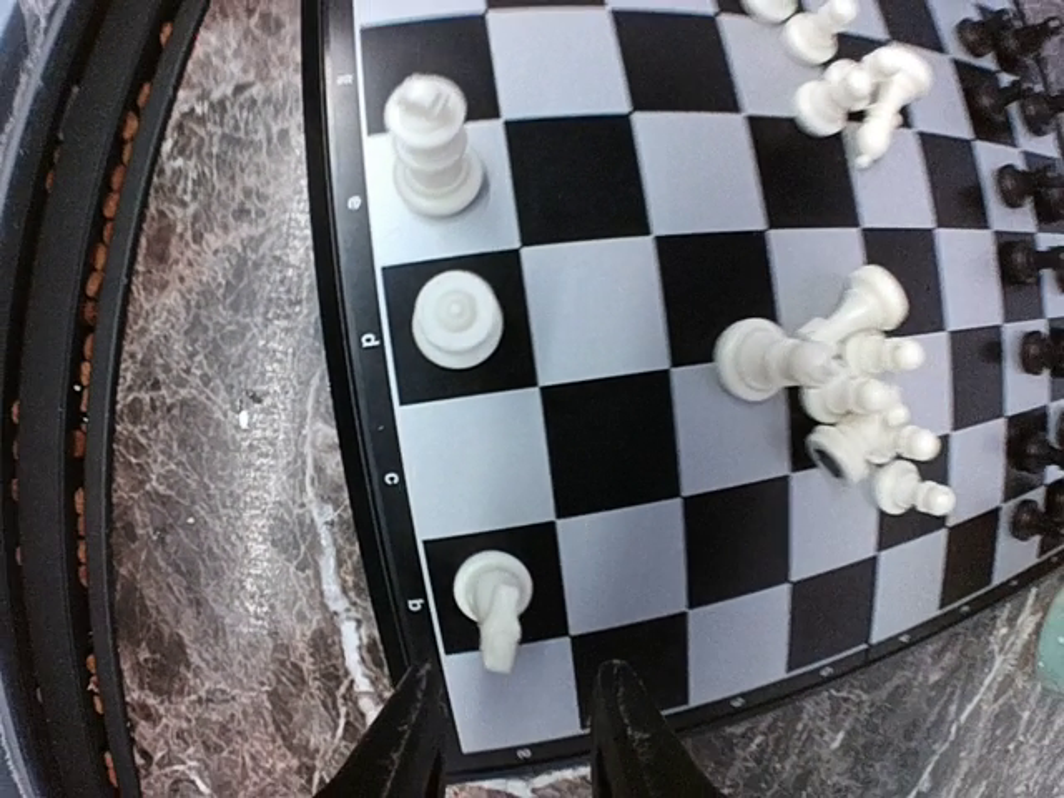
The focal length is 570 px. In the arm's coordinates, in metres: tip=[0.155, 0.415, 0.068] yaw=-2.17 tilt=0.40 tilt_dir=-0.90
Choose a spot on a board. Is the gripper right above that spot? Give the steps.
Board: at (659, 206)
Where the gripper would land: (503, 618)
Error right in the picture ≈ 0.039 m
Error up in the picture ≈ 0.096 m
Picture right, in the arm's axes = (cos(yaw), sin(yaw)) = (cos(-2.17), sin(-2.17)) = (-0.564, -0.826)
Picture up, in the arm's axes = (-sin(yaw), cos(yaw)) = (0.826, -0.564)
Move = error right · picture right + error up · picture up = 0.039 · (-0.564, -0.826) + 0.096 · (0.826, -0.564) = (0.057, -0.086) m
New position = tip + move = (0.155, 0.415) + (0.057, -0.086) = (0.212, 0.329) m
Distance to move = √(0.057² + (-0.086)²) = 0.103 m
Lined up (within 0.02 m)? 0.103 ≥ 0.02, so no
